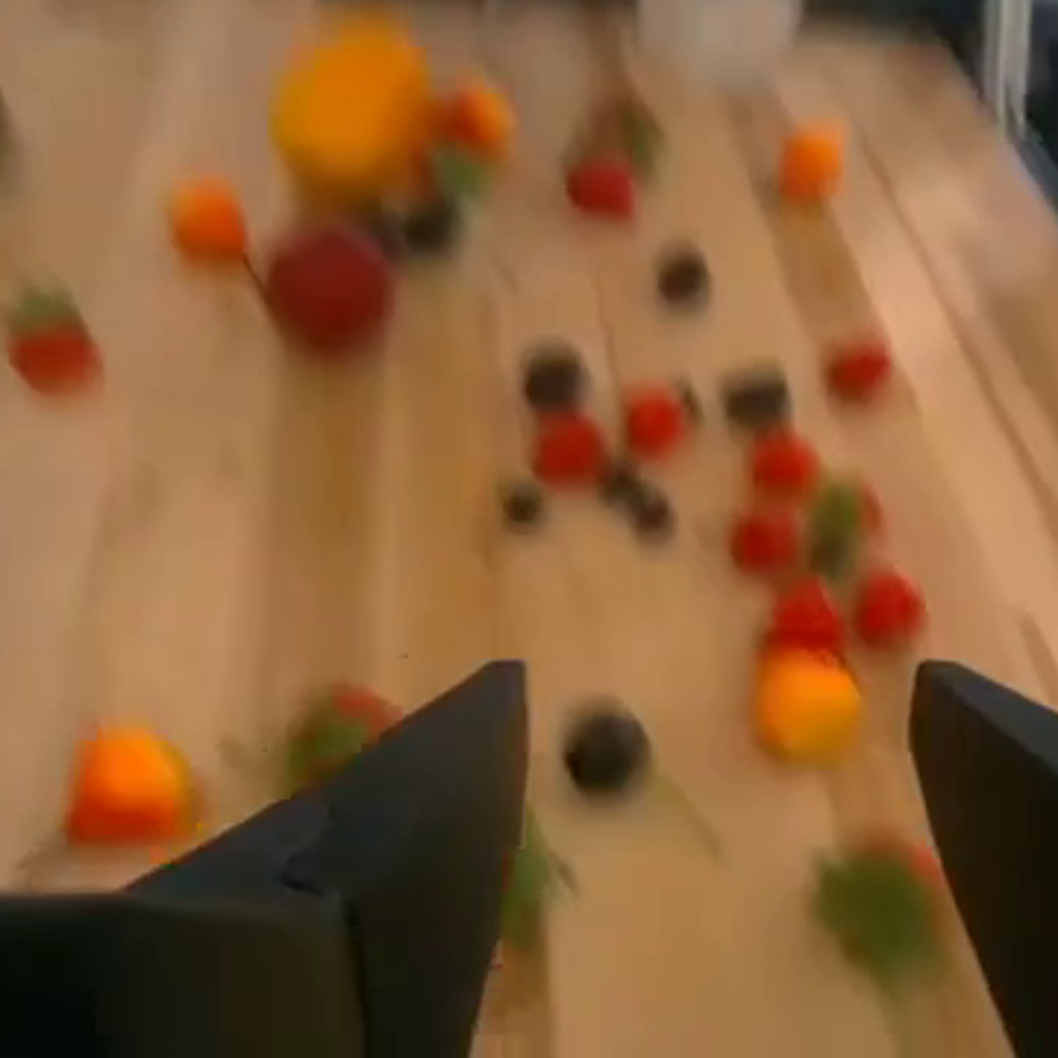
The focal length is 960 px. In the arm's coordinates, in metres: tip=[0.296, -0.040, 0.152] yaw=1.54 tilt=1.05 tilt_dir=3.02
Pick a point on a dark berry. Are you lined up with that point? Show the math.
Dark berry: pixel (606, 739)
Where the gripper would land if lowered straight down: (594, 1036)
Gap right in the picture ~ -0.002 m
Gap up in the picture ~ 0.069 m
Picture right, in the arm's axes = (cos(yaw), sin(yaw)) = (cos(1.54), sin(1.54)) = (0.031, 1.000)
Picture up, in the arm's axes = (-sin(yaw), cos(yaw)) = (-1.000, 0.031)
Move = gap right * picture right + gap up * picture up = -0.002 * (0.031, 1.000) + 0.069 * (-1.000, 0.031) = (-0.069, 0.000) m
Target = tip + move = (0.296, -0.040) + (-0.069, 0.000) = (0.227, -0.040) m
Distance to move = sqrt((-0.069)**2 + 0.000**2) = 0.069 m
Lined up (within 0.02 m)? 0.069 >= 0.02, so no
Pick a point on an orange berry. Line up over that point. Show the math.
Orange berry: pixel (210, 218)
Where the gripper would land if lowered straight down: (594, 1036)
Gap right in the picture ~ -0.164 m
Gap up in the picture ~ 0.274 m
Picture right, in the arm's axes = (cos(yaw), sin(yaw)) = (cos(1.54), sin(1.54)) = (0.031, 1.000)
Picture up, in the arm's axes = (-sin(yaw), cos(yaw)) = (-1.000, 0.031)
Move = gap right * picture right + gap up * picture up = -0.164 * (0.031, 1.000) + 0.274 * (-1.000, 0.031) = (-0.279, -0.156) m
Target = tip + move = (0.296, -0.040) + (-0.279, -0.156) = (0.017, -0.196) m
Distance to move = sqrt((-0.279)**2 + (-0.156)**2) = 0.320 m
Lined up already (within 0.02 m)? 0.320 >= 0.02, so no
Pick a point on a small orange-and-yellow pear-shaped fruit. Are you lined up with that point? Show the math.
Small orange-and-yellow pear-shaped fruit: pixel (809, 703)
Where the gripper would land if lowered straight down: (594, 1036)
Gap right in the picture ~ 0.056 m
Gap up in the picture ~ 0.085 m
Picture right, in the arm's axes = (cos(yaw), sin(yaw)) = (cos(1.54), sin(1.54)) = (0.031, 1.000)
Picture up, in the arm's axes = (-sin(yaw), cos(yaw)) = (-1.000, 0.031)
Move = gap right * picture right + gap up * picture up = 0.056 * (0.031, 1.000) + 0.085 * (-1.000, 0.031) = (-0.083, 0.059) m
Target = tip + move = (0.296, -0.040) + (-0.083, 0.059) = (0.213, 0.019) m
Distance to move = sqrt((-0.083)**2 + 0.059**2) = 0.102 m
Lined up (within 0.02 m)? 0.102 >= 0.02, so no
